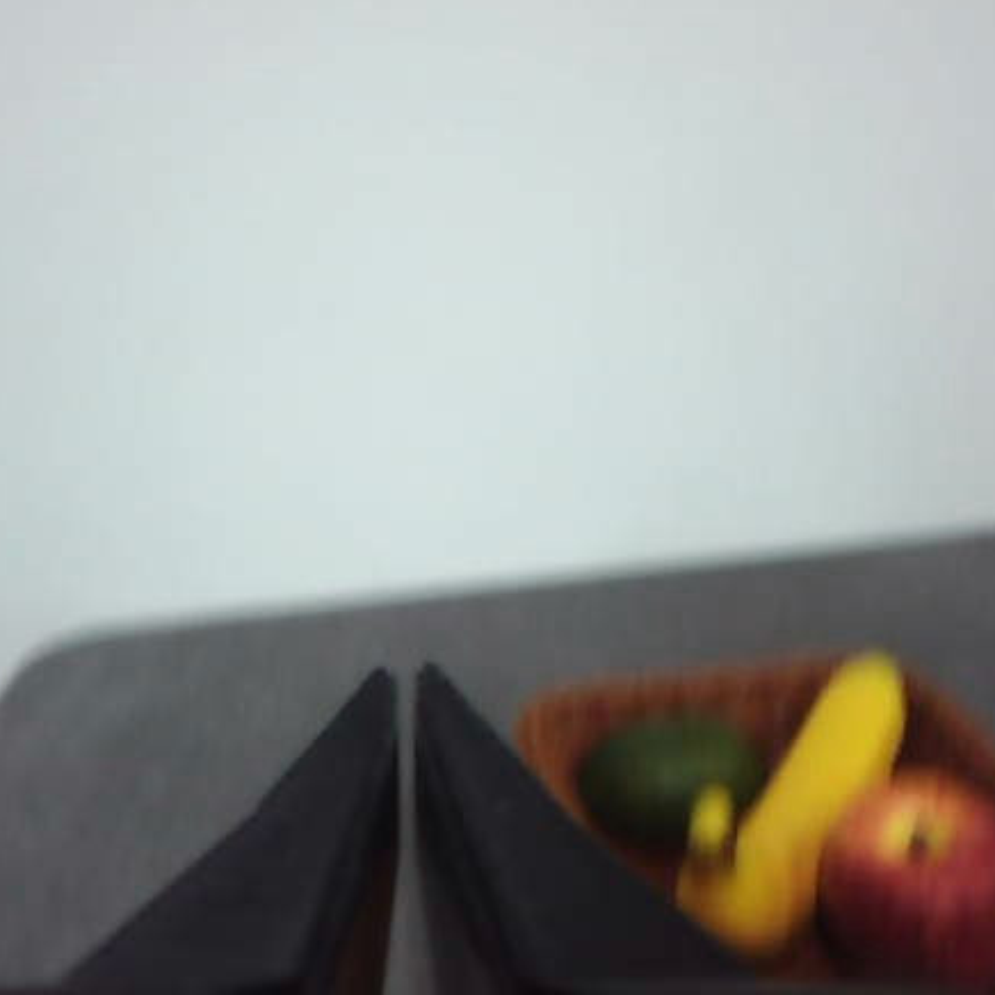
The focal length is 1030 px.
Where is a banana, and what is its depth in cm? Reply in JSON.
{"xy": [747, 879], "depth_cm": 36.5}
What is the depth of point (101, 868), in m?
0.522
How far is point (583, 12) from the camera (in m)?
0.671
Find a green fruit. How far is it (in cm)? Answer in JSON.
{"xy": [646, 772], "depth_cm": 45.3}
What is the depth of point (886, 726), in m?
0.450
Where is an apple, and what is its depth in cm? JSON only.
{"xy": [925, 879], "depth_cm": 35.0}
